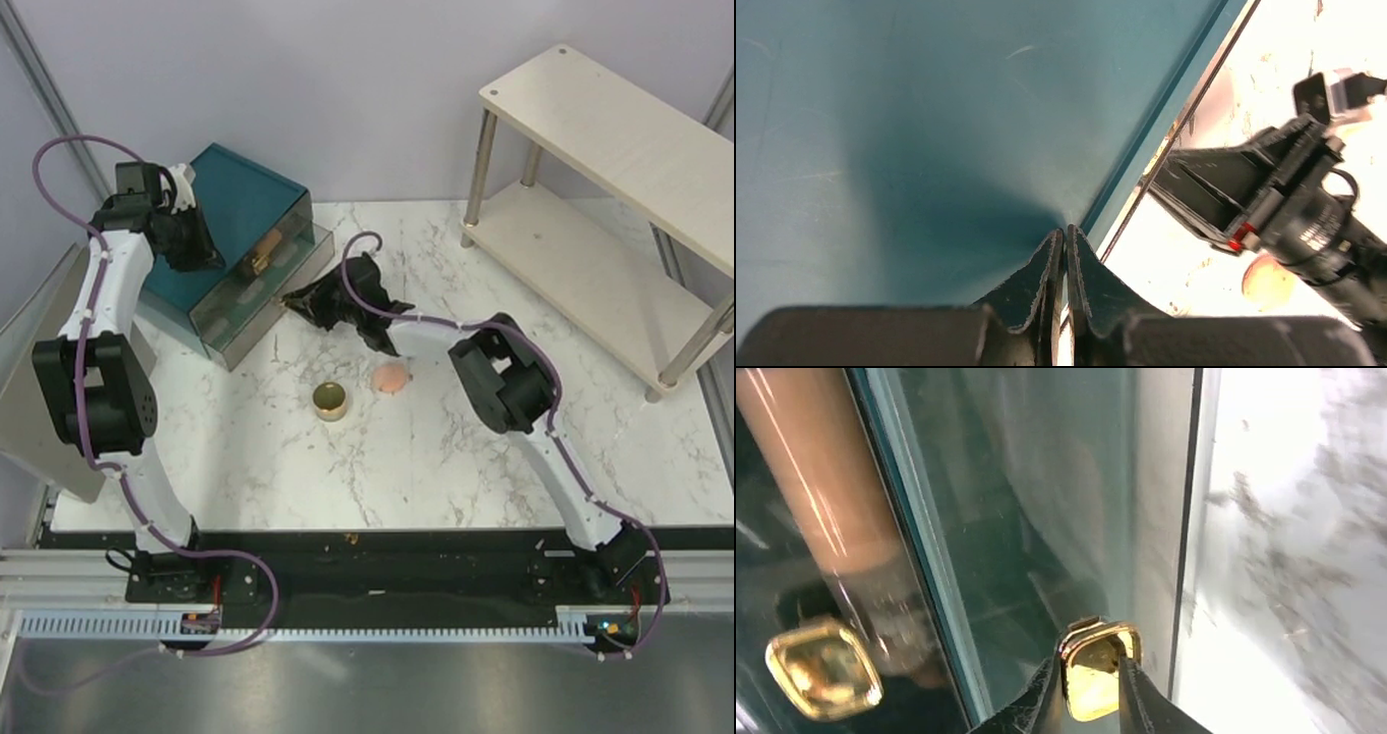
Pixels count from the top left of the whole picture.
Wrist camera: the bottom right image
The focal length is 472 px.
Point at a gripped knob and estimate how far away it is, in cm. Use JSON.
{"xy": [1101, 655], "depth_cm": 14.0}
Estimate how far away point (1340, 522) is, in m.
0.10
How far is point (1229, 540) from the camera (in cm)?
13.9
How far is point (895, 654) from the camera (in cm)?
17.7
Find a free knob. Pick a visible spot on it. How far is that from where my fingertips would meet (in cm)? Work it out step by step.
Where the fingertips would meet: at (1092, 667), depth ≈ 14.9 cm
Free knob: at (824, 667), depth ≈ 14.9 cm
Ahead = object depth - fingertip depth = 14.9 - 14.9 = 0.0 cm
Right of the fingertips ≈ -8.5 cm
Down from the fingertips ≈ 0.0 cm
Total distance = sqrt(ahead^2 + right^2 + down^2) = sqrt(0.0^2 + (-8.5)^2 + 0.0^2) = 8.5 cm
